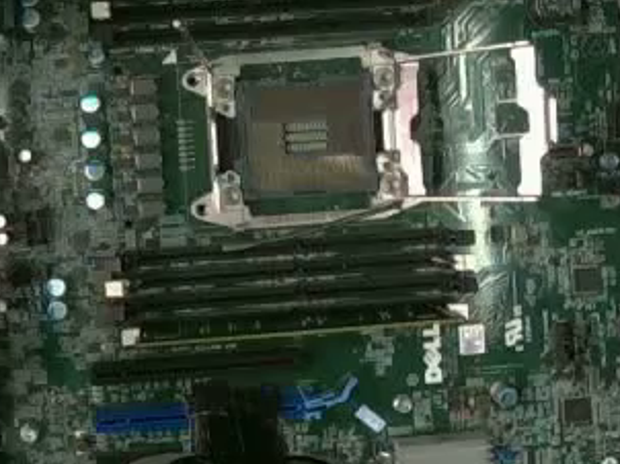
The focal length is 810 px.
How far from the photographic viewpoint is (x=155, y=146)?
0.340 metres

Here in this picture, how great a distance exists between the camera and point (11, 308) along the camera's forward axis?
0.340m

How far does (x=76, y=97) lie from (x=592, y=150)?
8.79 inches

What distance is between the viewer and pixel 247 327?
35.7 cm

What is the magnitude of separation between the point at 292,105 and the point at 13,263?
5.46 inches

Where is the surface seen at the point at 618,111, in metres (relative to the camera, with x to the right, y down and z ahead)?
(0.135, -0.054, 0.376)

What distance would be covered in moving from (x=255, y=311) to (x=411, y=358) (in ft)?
0.240

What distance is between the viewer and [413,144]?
35.1 cm

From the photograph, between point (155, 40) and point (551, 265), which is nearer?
point (155, 40)

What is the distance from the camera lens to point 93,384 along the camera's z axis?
1.139 feet

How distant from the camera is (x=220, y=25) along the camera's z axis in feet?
1.123

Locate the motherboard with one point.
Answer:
(524,116)

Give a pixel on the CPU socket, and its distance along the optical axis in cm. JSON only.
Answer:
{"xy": [304, 142], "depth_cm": 35.3}

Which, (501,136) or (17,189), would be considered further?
(501,136)

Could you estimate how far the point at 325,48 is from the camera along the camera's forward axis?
1.153 ft

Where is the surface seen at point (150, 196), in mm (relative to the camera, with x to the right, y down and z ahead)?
(-68, -15, 342)

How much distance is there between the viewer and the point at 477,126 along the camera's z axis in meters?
0.367

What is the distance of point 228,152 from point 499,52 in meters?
0.127

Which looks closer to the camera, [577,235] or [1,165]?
[1,165]
